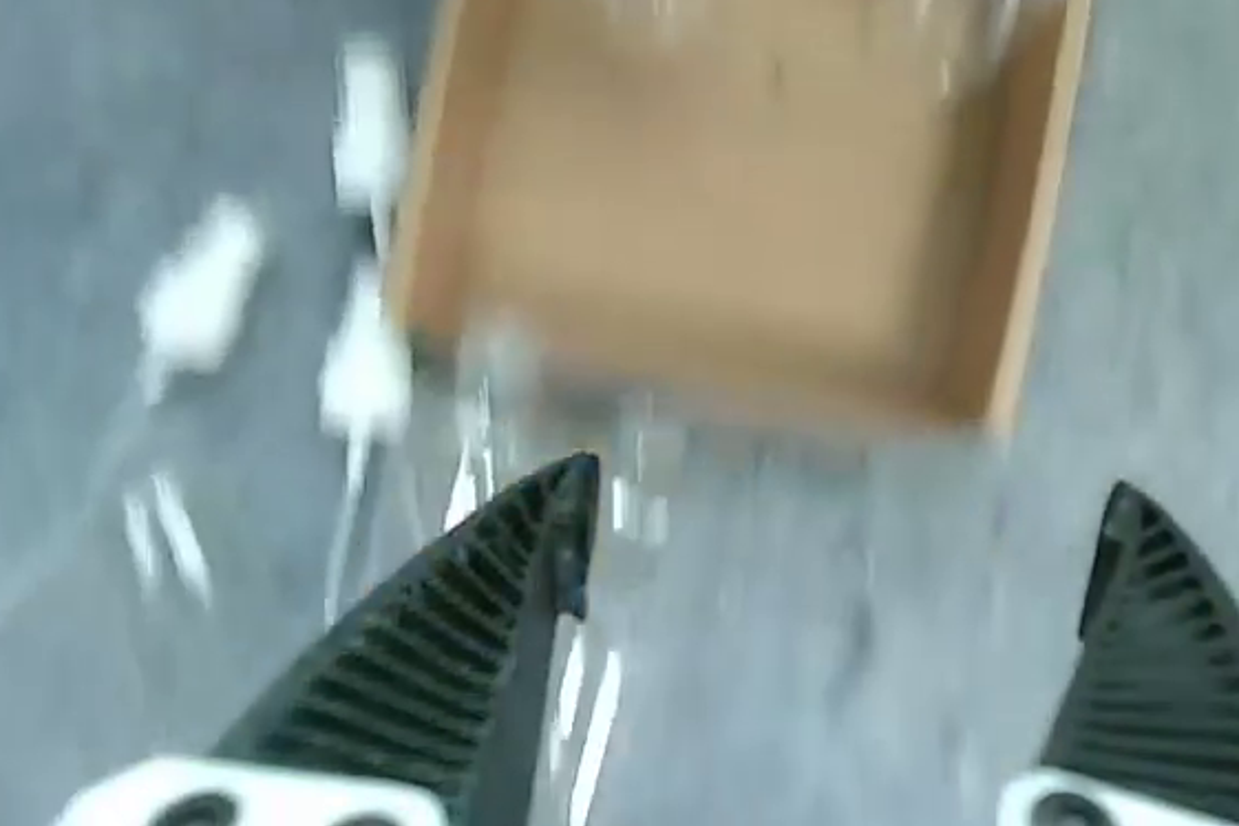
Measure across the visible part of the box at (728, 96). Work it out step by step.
Physical size ≈ 15.1 cm
Edges: (435, 43), (1063, 158)
Size in the image = √((1063 − 435)² + (158 − 43)²) = 638 px
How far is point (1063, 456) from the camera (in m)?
0.270
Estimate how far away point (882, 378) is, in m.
0.270
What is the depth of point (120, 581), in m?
0.279
